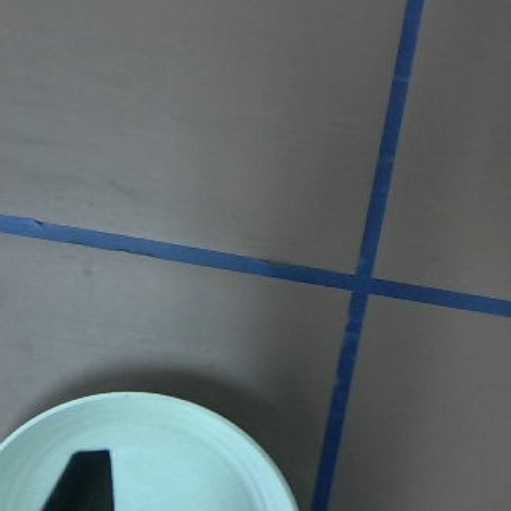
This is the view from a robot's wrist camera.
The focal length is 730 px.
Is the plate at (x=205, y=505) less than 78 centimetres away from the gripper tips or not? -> Yes.
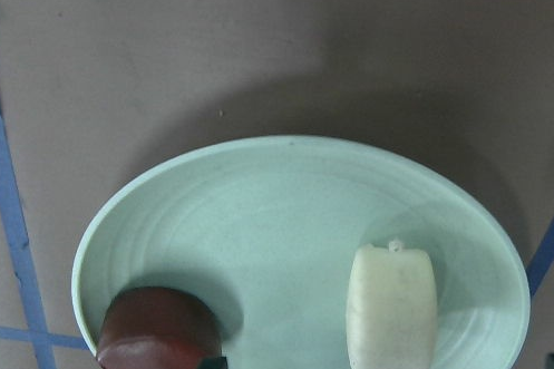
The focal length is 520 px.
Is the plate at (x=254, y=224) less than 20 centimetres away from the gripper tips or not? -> Yes.
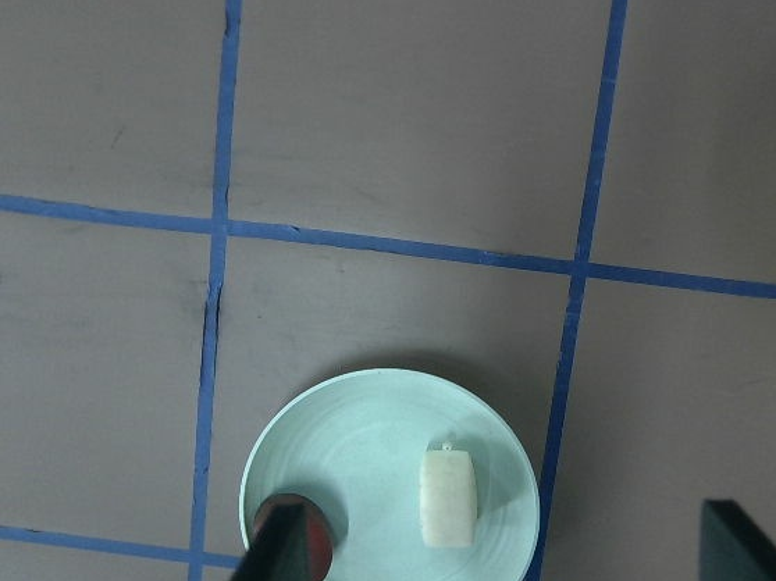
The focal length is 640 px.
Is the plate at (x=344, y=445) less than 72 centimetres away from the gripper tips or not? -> Yes.
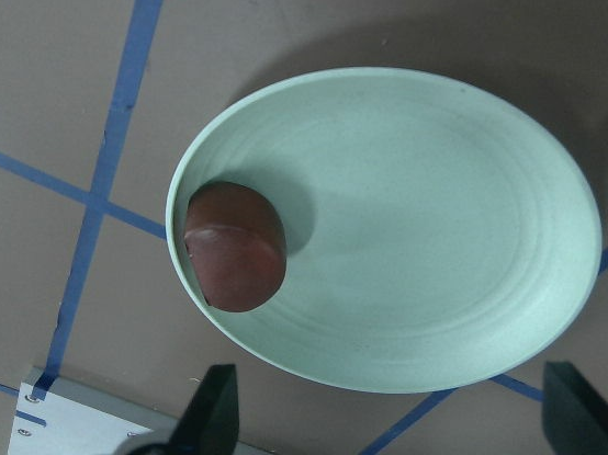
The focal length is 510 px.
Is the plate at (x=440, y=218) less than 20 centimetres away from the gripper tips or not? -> Yes.
